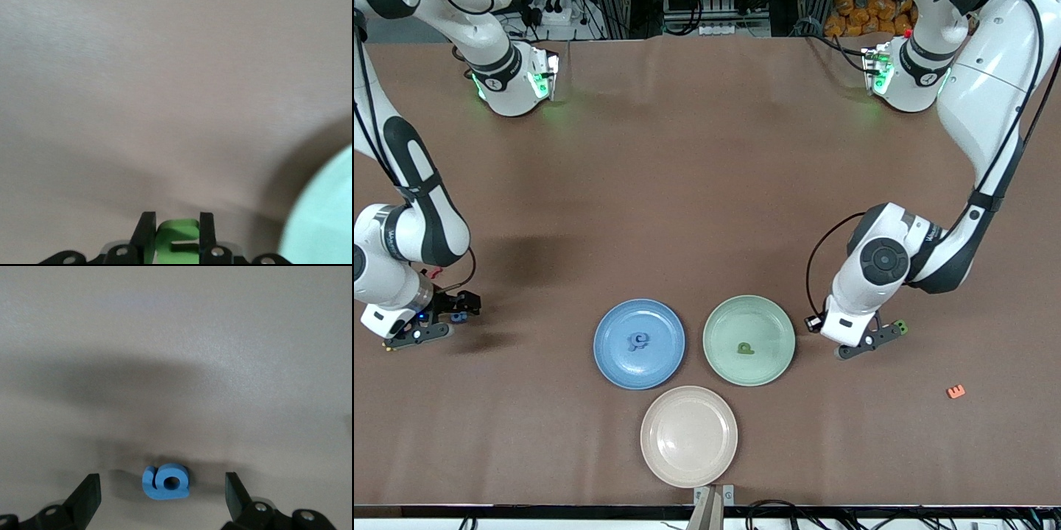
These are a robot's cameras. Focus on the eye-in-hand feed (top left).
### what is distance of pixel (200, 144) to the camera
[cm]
19.6 centimeters

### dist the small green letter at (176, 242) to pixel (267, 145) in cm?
8.7 centimeters

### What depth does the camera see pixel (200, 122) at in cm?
19.4 centimeters

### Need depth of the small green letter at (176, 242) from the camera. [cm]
15.7 centimeters

